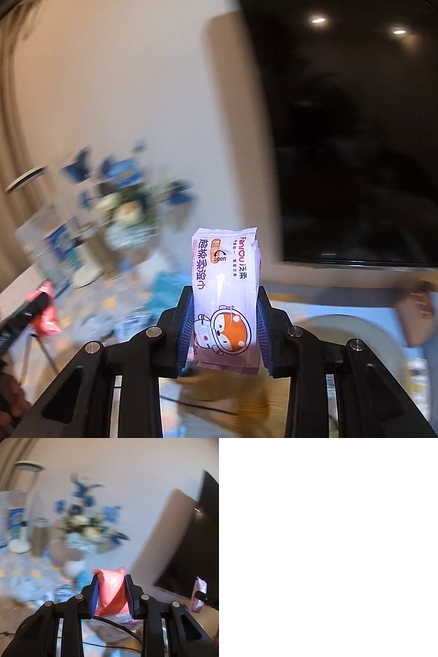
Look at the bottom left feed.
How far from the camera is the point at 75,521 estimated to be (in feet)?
1.044

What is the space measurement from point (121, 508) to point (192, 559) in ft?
1.098

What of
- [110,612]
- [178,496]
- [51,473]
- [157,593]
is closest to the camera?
[110,612]

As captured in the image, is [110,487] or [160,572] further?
[160,572]

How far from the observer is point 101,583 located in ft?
0.337

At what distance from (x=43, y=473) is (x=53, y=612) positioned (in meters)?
0.620

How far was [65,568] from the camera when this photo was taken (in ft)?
1.293

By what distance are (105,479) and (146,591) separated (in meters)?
0.559

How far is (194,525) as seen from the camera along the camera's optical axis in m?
0.258

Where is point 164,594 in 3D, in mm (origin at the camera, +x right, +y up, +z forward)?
(306, -261, 473)

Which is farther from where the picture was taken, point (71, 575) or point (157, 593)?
point (157, 593)

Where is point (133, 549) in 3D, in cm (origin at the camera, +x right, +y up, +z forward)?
(10.0, -0.9, 42.3)

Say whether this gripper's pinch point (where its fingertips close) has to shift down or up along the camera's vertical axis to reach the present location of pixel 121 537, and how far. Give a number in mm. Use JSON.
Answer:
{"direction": "up", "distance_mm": 76}

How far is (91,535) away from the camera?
0.326m

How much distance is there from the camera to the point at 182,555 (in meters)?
0.294

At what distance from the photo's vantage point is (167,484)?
311 millimetres

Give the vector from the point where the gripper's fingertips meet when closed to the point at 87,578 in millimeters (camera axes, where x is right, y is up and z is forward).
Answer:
(-95, -90, 282)

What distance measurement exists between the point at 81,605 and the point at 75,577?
1.201 ft

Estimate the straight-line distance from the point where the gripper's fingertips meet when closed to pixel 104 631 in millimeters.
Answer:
222

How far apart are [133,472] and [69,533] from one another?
342 mm

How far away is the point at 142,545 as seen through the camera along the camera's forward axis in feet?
1.350

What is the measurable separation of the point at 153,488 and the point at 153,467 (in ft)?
0.334

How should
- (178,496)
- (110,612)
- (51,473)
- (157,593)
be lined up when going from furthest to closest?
(157,593) → (51,473) → (178,496) → (110,612)

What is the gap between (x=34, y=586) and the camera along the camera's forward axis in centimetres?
29.2

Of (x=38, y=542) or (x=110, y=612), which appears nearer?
(x=110, y=612)

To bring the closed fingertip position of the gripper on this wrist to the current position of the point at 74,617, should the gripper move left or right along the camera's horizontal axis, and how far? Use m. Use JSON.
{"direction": "left", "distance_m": 0.023}

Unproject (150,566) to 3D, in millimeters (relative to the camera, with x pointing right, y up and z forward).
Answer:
(183, -86, 435)
